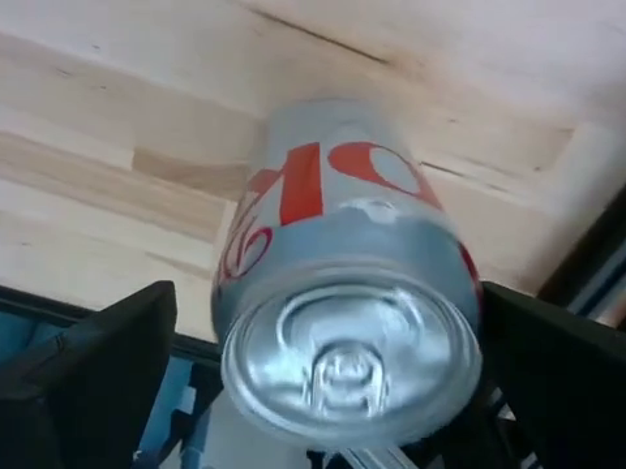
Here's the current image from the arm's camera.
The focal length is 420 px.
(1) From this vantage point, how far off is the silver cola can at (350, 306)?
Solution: The depth is 9.1 centimetres.
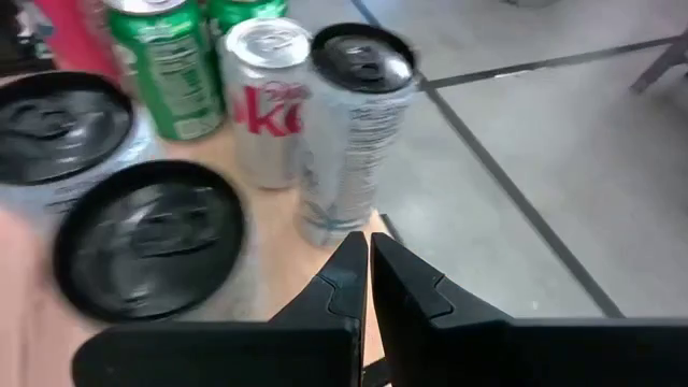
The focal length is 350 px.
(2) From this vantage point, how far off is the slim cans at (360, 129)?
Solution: The depth is 16.5 centimetres.
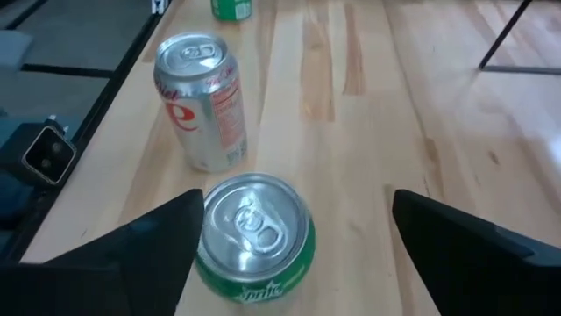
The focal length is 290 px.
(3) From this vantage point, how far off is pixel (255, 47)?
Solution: The depth is 41.8 centimetres.
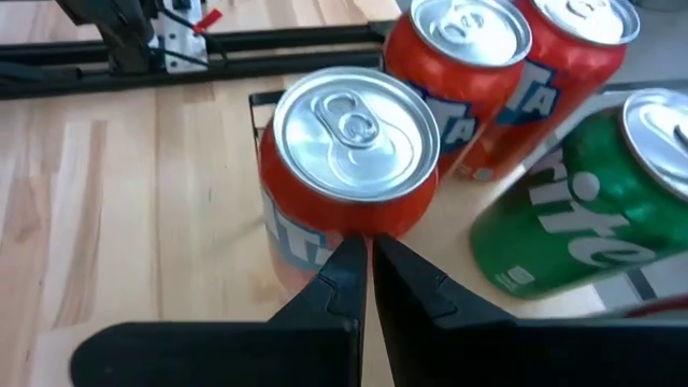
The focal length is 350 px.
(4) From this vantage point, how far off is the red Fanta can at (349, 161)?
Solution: The depth is 10.6 centimetres.
